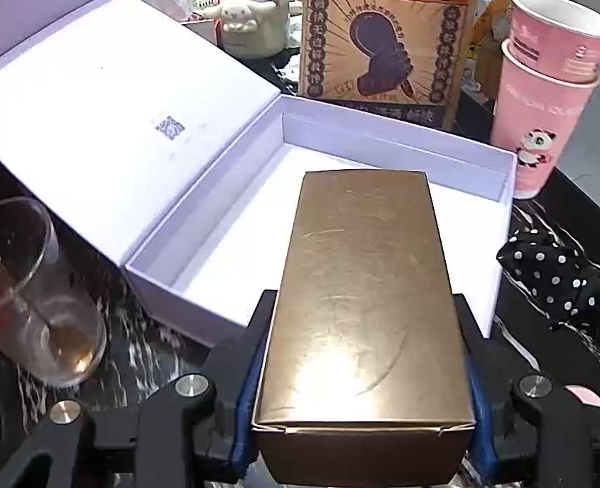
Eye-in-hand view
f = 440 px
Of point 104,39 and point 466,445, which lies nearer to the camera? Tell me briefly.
Point 466,445, I think.
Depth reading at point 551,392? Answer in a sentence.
That's 72 millimetres.
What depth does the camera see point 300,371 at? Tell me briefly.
Depth: 89 millimetres.
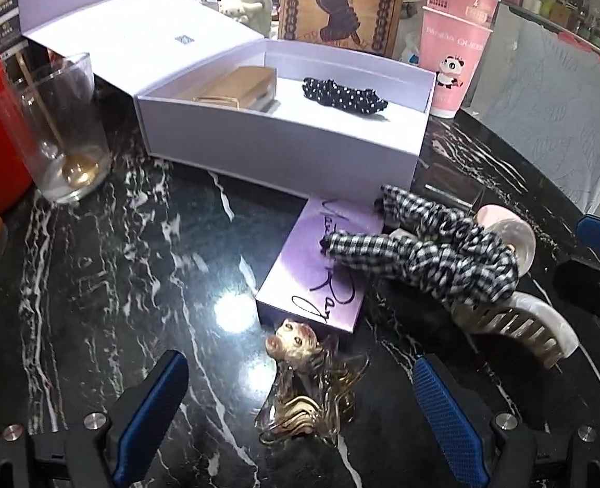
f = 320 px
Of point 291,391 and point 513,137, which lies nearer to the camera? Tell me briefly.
Point 291,391, I think.
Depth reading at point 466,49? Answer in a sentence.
That's 274 millimetres.
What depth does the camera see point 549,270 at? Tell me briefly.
Depth: 197 millimetres.
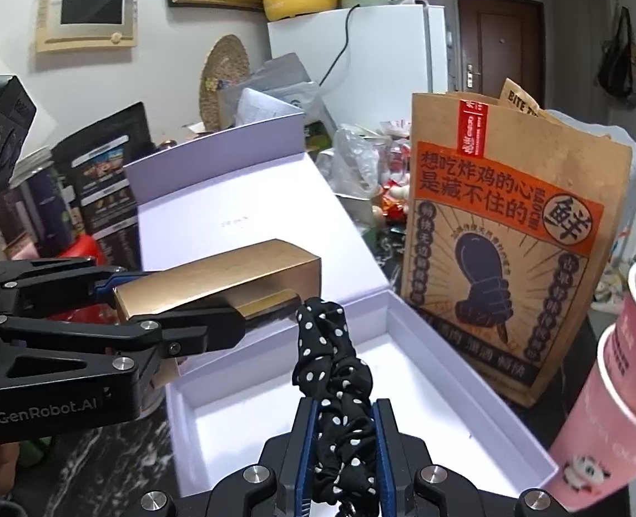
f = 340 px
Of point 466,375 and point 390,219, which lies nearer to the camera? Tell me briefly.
Point 466,375, I think.
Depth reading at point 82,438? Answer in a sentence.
That's 269 millimetres.
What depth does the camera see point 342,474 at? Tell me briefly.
Depth: 84 millimetres.
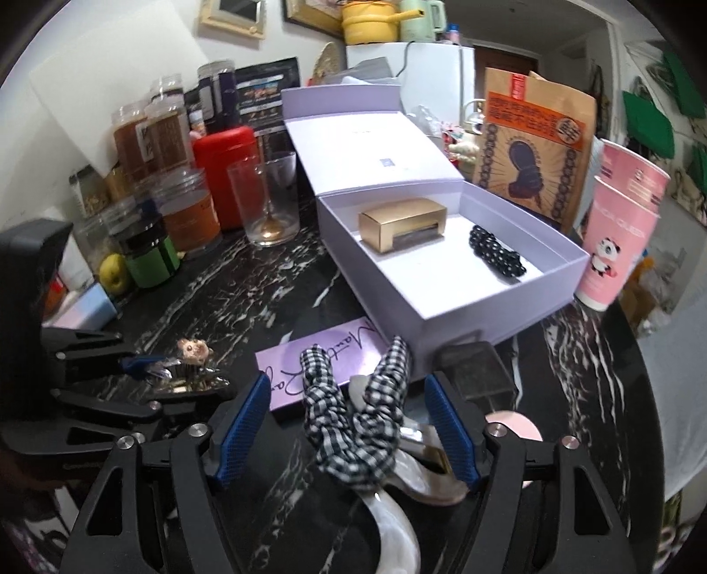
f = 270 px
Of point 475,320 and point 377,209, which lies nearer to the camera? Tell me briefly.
Point 475,320, I think.
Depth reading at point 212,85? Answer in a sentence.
That's 255 millimetres.
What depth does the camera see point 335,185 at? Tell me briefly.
Depth: 309 millimetres.
